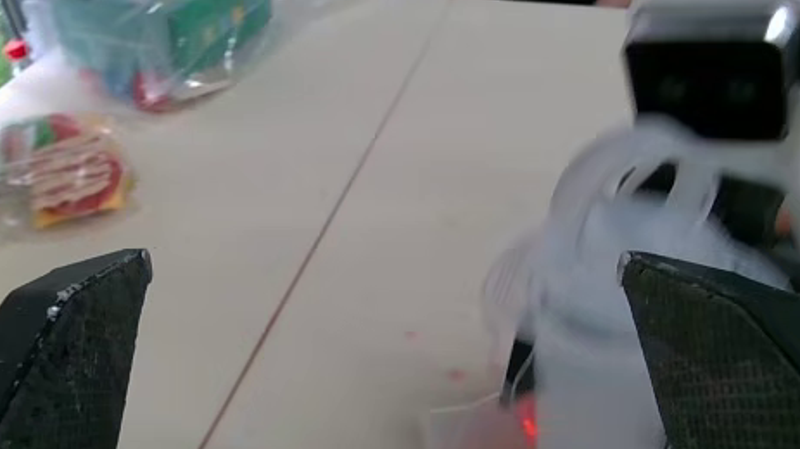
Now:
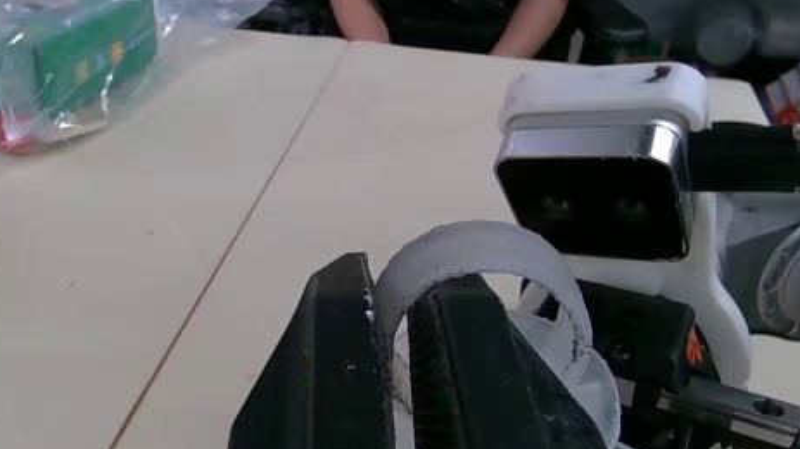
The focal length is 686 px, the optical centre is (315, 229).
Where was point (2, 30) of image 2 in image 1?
[142, 0]
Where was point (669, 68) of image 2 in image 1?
moved
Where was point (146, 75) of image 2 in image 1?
[263, 36]
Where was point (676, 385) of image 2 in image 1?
moved
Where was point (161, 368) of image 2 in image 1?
[292, 292]
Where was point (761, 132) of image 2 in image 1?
moved
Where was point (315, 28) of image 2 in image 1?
out of view
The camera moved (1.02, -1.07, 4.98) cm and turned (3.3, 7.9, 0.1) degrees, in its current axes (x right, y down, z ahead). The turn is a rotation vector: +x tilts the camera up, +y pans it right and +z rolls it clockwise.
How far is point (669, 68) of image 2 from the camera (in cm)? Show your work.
Match in image 1: it moved, so can't triangulate
Depth by eye ≈ 15.6 cm
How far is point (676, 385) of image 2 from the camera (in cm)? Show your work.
Match in image 1: it moved, so can't triangulate
Depth by eye ≈ 16.5 cm
